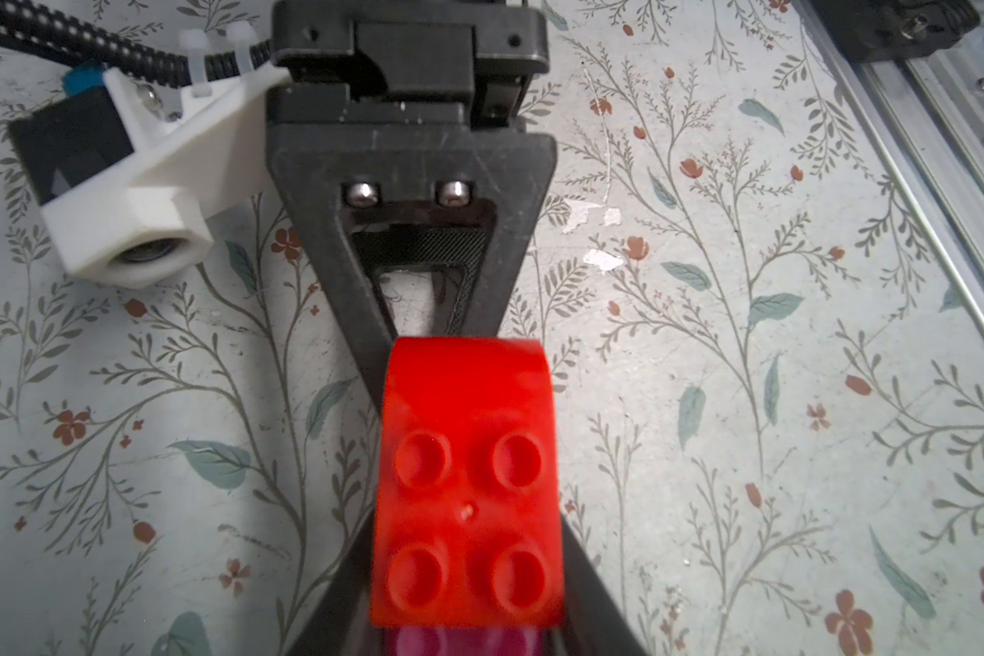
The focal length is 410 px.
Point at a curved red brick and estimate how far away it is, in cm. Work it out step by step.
Position in the image: (465, 495)
Edges: (378, 482), (558, 484)
Apparent size = sqrt((558 - 378)^2 + (484 - 482)^2) = 180 px
Real size ≈ 3.1 cm
Distance = focal length * real size / apparent size = 410 * 3.1 / 180 = 7.1 cm
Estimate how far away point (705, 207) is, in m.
0.205
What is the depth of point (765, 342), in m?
0.182
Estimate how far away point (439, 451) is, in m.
0.069
